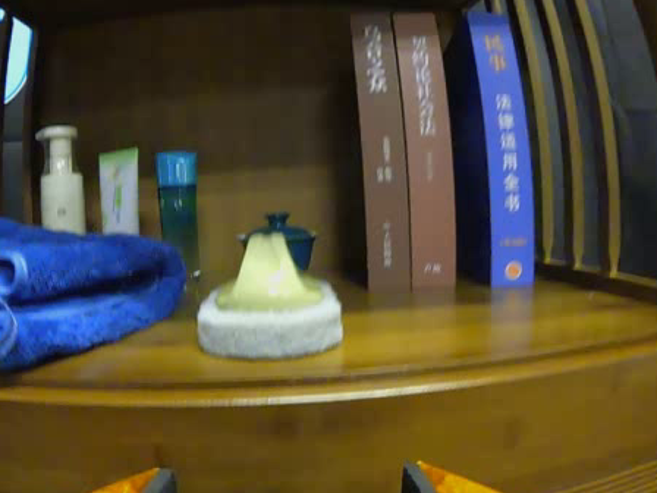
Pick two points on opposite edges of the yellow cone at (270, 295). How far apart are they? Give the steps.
Actual span ~ 6.4 cm
Opposite edges: (208, 295), (335, 295)
Span in pixels = 335 - 208 = 127 px
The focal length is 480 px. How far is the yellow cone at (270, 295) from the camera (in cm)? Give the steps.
Distance = focal length * actual span / span in pixels = 480 * 6.4 / 127 = 24.2 cm
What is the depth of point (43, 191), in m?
0.411
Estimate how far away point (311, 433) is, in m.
0.183
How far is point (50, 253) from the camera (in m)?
0.229
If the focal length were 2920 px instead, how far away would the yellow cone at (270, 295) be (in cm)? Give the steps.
Distance = focal length * actual span / span in pixels = 2920 * 6.4 / 127 = 147.1 cm
